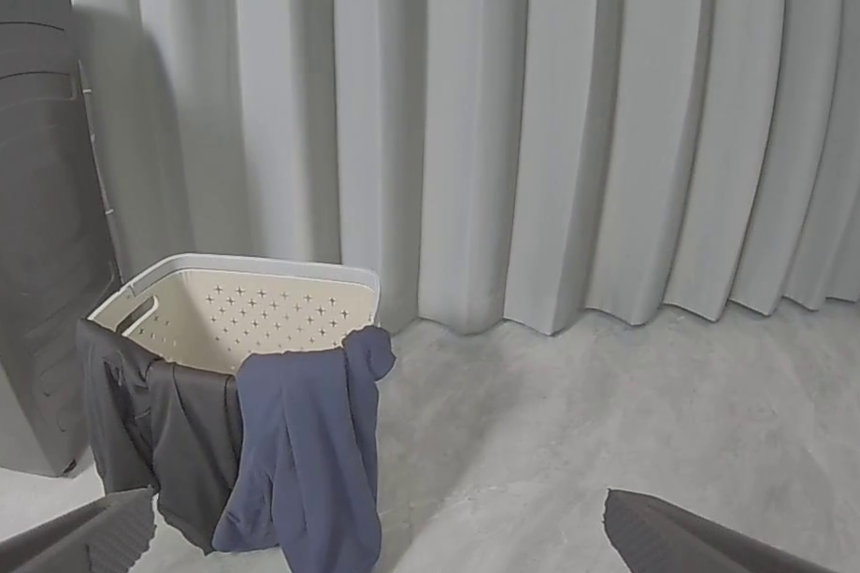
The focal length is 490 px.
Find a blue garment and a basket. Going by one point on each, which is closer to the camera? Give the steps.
Blue garment: pixel (308, 479), depth ~ 51.0 cm
Basket: pixel (195, 309), depth ~ 81.3 cm
Comparison: 51.0 < 81.3
Answer: blue garment
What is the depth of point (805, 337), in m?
1.05
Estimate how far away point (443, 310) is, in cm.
113.2
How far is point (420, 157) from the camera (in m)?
1.02
